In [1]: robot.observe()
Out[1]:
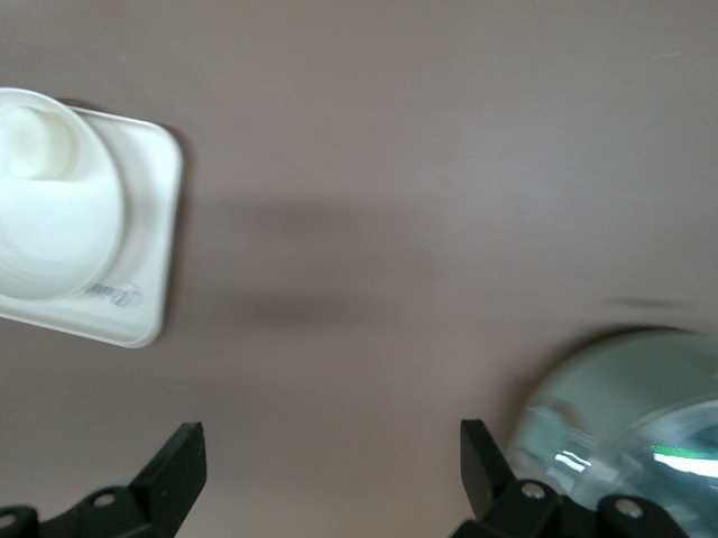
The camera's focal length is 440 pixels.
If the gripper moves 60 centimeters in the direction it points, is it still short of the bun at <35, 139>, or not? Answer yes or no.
No
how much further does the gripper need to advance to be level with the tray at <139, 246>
26.7 centimeters
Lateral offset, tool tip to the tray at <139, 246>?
20.3 centimeters left
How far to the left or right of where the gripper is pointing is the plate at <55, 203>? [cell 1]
28.8 centimeters left
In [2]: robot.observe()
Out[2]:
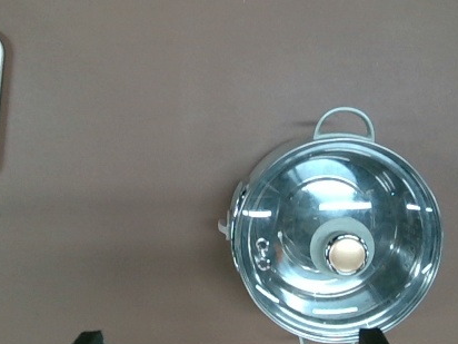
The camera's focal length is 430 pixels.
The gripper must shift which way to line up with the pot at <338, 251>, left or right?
Right
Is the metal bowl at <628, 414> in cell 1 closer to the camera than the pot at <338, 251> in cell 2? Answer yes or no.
Yes
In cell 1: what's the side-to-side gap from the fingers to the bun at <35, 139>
29.8 centimeters left
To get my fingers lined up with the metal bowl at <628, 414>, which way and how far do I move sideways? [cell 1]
19.2 centimeters right
